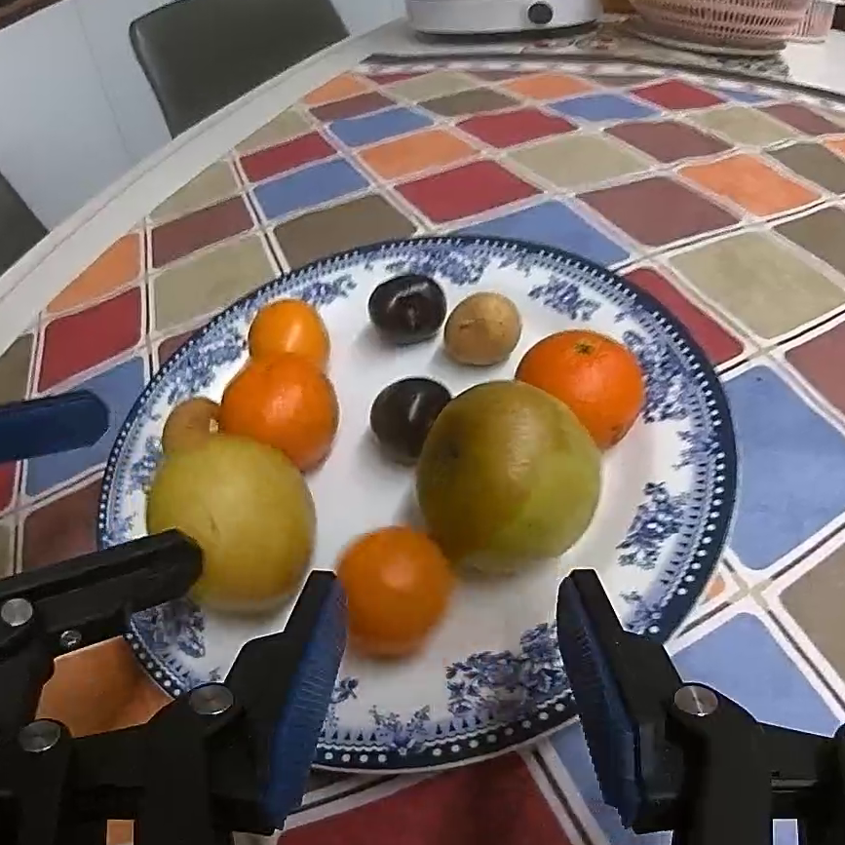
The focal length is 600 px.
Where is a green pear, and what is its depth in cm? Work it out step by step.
Location: (509, 476)
Edge pixels: (429, 535), (581, 423)
Span in the image = √((581 - 429)² + (535 - 423)²) = 189 px
True span ≈ 4.7 cm
Distance from the camera = focal length × true span / span in the image = 600 × 4.7 / 189 = 14.9 cm
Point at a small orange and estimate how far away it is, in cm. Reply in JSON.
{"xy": [395, 588], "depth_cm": 13.7}
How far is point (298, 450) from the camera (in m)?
0.18
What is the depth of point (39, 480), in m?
0.22
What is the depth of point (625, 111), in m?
0.40
